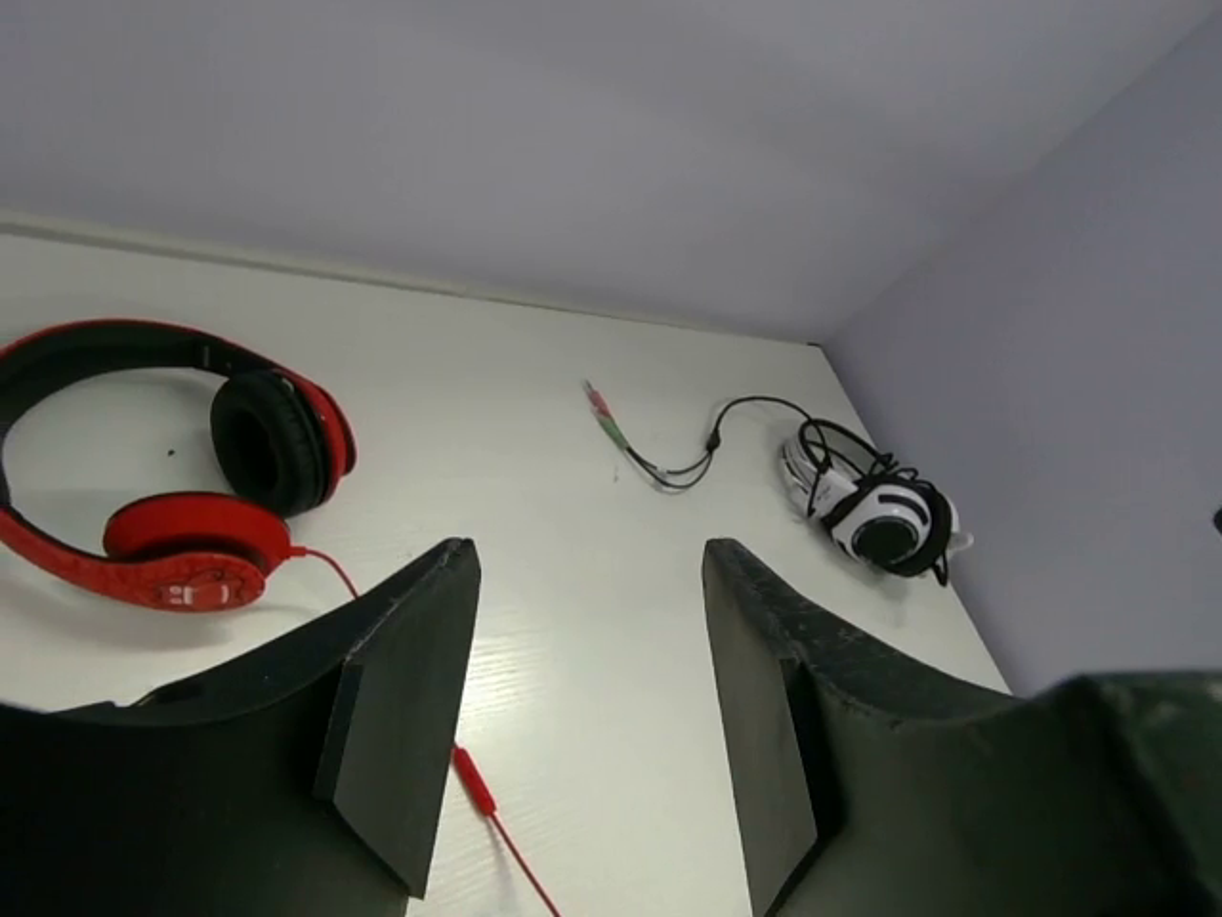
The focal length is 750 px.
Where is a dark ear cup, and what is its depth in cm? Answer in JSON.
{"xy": [270, 444], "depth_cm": 41.5}
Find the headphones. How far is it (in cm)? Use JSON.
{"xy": [184, 553], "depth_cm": 35.6}
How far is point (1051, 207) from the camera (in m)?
0.821
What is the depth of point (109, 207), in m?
0.497
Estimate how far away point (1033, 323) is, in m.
0.836
